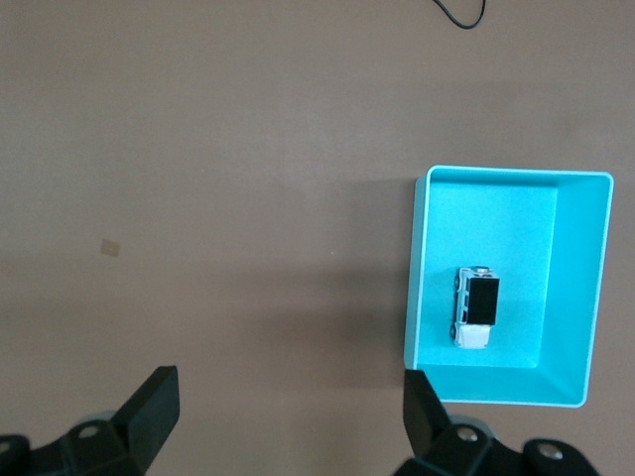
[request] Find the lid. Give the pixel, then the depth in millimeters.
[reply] I can't see the lid here.
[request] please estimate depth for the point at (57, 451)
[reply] Roughly 104 mm.
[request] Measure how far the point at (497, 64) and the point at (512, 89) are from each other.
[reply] Somewhere around 43 mm.
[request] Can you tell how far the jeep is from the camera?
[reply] It's about 556 mm away.
